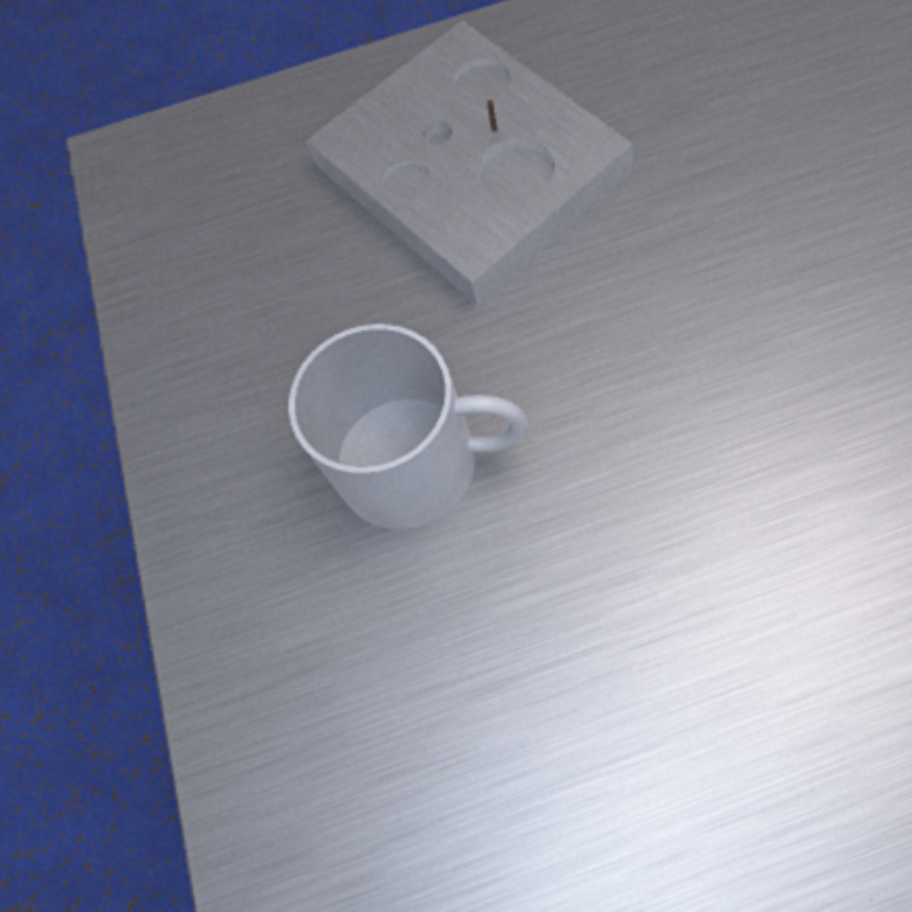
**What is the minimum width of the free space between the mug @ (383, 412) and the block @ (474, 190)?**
0.074 meters

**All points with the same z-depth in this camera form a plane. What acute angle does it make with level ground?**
24 degrees

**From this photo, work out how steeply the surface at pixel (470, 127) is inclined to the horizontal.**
0 degrees

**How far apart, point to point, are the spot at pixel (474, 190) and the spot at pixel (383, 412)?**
0.162 meters

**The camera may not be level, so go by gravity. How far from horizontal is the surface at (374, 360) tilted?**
90 degrees

